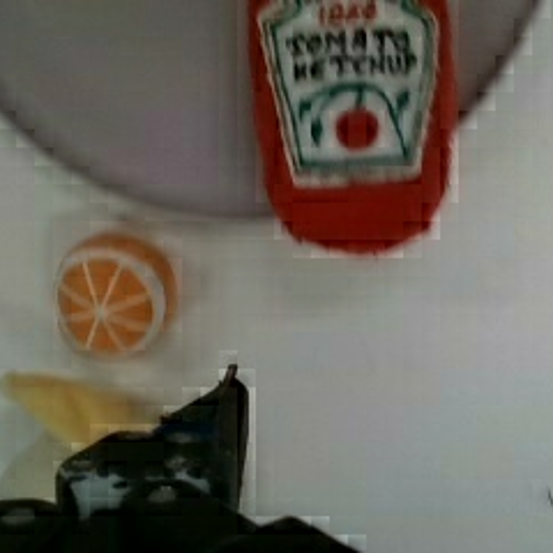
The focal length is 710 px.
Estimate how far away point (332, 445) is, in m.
0.273
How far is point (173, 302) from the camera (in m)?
0.284
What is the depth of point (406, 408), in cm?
27.7
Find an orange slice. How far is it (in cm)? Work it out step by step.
Location: (116, 282)
Edges: (58, 294), (176, 294)
Span in pixels = 176 - 58 = 118 px
Actual span ≈ 4.5 cm
Depth = focal length · actual span / span in pixels = 710 · 4.5 / 118 = 27.1 cm
